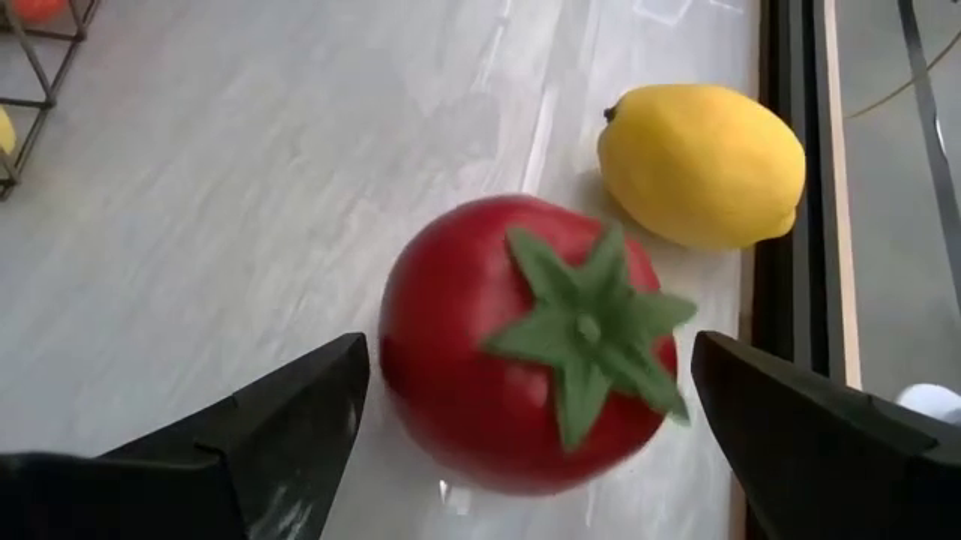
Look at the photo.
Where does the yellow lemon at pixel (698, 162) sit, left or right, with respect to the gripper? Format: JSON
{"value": "right"}
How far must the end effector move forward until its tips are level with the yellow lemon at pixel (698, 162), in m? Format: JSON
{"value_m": 0.056}
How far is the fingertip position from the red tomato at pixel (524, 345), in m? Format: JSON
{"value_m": 0.016}
